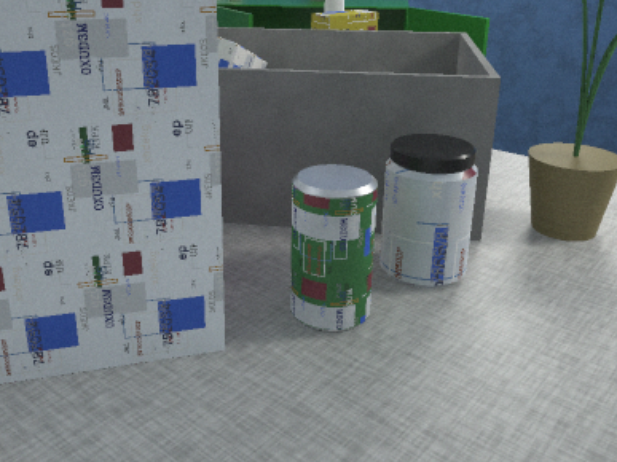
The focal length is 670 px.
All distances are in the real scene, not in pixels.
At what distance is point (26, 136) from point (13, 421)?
0.615 feet

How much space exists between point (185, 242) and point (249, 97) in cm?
24.7

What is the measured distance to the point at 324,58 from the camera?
3.047 ft

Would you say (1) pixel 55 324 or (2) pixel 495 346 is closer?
(1) pixel 55 324

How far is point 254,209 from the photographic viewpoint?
0.718m

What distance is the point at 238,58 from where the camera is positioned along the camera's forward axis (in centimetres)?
75.8

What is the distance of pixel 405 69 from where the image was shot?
0.924 meters

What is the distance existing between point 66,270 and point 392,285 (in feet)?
0.964

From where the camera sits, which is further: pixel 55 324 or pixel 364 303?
pixel 364 303

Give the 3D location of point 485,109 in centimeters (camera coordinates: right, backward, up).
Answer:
(16.9, -64.7, 11.8)

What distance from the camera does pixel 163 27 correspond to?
0.401m

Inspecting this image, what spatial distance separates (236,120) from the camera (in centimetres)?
67.8

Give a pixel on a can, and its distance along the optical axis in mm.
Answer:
(332, 246), 506 mm

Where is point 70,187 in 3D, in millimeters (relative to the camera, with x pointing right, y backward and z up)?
(-156, -424, 29)

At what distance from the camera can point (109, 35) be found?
393mm

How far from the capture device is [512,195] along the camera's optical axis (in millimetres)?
824

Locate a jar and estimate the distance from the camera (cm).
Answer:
[428, 209], 57.4 cm

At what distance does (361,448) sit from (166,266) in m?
0.176
